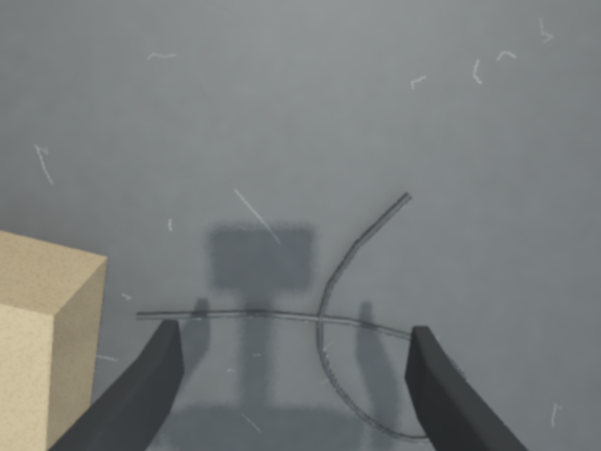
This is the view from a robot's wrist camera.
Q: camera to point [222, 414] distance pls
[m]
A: 0.23 metres
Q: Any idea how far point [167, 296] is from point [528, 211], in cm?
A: 17 centimetres
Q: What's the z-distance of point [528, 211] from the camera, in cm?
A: 19 centimetres
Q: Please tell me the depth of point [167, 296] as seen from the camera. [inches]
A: 8 inches
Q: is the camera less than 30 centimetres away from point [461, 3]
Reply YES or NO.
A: YES
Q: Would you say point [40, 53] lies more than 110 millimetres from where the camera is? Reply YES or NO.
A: YES
